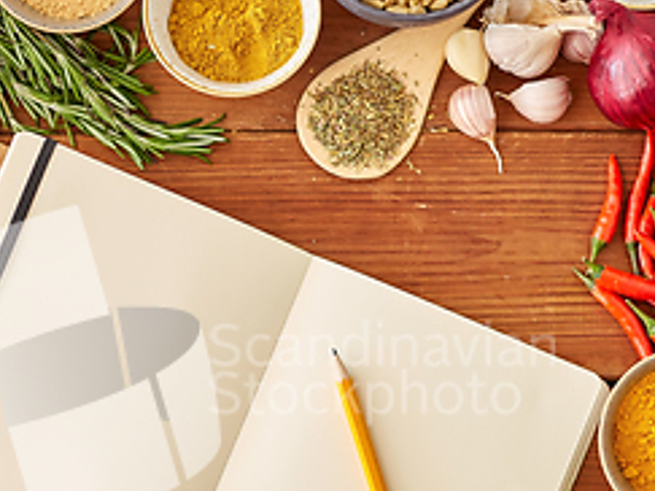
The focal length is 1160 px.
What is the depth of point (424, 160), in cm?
54.4
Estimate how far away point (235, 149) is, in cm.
54.8
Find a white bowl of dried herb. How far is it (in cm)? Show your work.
Pixel: (233, 12)
Edges: (144, 6), (319, 17)
Size in the image = sqrt((319 - 144)^2 + (17 - 6)^2) = 175 px
True size ≈ 8.1 cm
Distance from the camera = focal length * true size / size in the image = 1160 * 8.1 / 175 = 53.7 cm
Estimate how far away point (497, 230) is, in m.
0.542
